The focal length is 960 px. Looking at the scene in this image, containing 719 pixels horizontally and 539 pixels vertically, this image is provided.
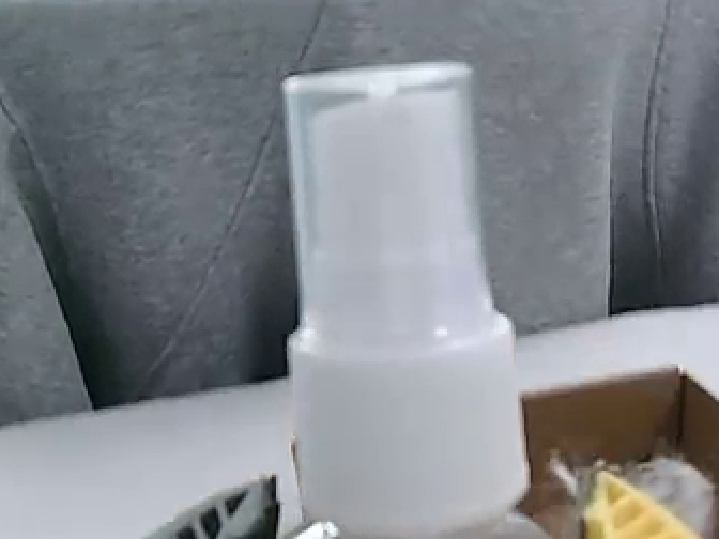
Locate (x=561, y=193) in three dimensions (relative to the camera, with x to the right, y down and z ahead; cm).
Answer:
(11.0, -4.1, 52.6)

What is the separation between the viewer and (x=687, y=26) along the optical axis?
1.759 ft

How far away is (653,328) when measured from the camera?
0.548 m

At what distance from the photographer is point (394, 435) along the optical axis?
0.099 m

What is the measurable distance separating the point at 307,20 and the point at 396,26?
0.045 metres

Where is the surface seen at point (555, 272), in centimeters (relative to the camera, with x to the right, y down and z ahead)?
(10.9, 0.2, 53.4)

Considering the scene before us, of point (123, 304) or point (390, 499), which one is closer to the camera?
point (390, 499)

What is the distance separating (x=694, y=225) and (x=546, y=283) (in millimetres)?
109

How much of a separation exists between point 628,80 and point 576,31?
45 mm

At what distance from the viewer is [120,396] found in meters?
0.545

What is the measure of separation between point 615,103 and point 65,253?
309mm

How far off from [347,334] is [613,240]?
1.602 ft

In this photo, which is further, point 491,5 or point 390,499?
point 491,5

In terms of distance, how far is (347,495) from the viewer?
0.102m

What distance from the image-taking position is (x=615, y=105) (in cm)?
53.4

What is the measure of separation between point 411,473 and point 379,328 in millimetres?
16

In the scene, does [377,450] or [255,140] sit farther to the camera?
[255,140]

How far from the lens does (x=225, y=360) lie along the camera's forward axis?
53.8 cm

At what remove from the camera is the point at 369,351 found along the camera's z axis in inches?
3.91

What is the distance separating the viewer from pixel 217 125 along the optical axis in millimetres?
495

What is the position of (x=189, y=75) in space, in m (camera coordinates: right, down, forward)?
(-0.085, -0.096, 0.487)
